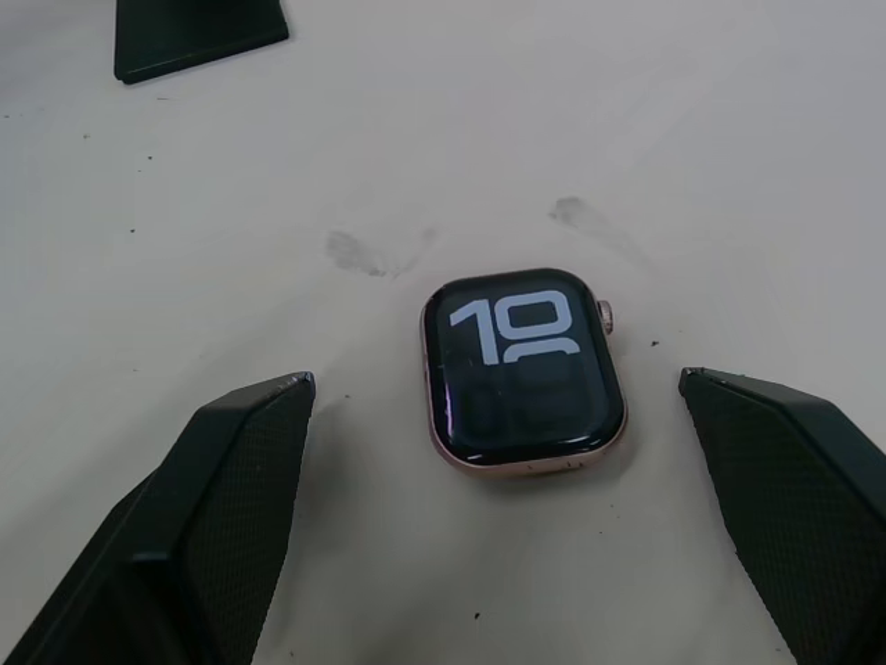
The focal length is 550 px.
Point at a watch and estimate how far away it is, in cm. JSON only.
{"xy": [523, 391], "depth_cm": 9.3}
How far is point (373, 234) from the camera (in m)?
0.129
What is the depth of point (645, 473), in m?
0.094
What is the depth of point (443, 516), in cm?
9.4
